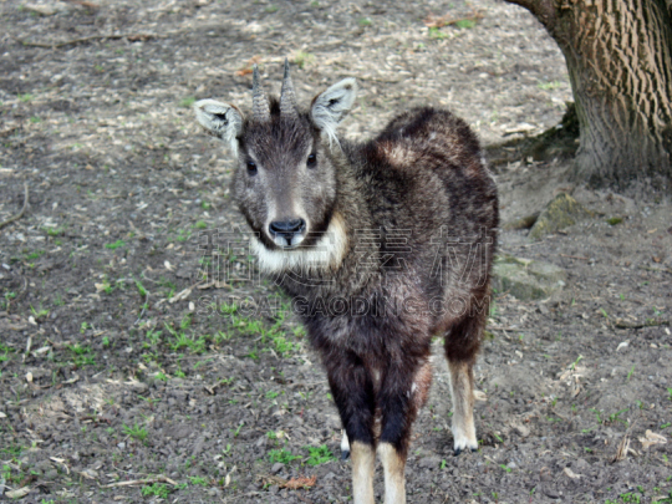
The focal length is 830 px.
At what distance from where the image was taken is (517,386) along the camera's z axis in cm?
605

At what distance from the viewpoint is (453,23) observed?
11387mm

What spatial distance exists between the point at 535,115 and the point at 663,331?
3.89m

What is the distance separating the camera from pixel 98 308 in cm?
690

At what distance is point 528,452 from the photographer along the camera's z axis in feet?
17.6

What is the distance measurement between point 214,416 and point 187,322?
1.11 metres

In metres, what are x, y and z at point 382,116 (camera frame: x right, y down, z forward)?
(0.53, -1.52, 9.37)

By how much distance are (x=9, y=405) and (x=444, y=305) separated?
3.21 m

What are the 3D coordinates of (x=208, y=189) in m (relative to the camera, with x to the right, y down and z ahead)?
(-1.30, -0.63, 8.46)

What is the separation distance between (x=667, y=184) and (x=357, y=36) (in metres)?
5.07

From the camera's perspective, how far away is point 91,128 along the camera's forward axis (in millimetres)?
9316

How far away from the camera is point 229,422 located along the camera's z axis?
19.1 feet

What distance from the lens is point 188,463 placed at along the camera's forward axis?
546 centimetres

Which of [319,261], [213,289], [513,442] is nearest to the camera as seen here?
[319,261]

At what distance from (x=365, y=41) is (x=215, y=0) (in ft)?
8.46

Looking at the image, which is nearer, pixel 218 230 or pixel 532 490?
pixel 532 490

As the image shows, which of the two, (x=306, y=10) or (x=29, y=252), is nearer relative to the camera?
(x=29, y=252)

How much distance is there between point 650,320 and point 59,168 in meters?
5.93

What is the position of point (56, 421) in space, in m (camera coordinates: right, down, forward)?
(-1.96, 1.19, 5.80)

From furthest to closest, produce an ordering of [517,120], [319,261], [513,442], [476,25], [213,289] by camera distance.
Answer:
[476,25], [517,120], [213,289], [513,442], [319,261]

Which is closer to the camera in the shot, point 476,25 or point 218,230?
point 218,230

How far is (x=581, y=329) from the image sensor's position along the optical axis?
256 inches

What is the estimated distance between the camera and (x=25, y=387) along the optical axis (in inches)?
239
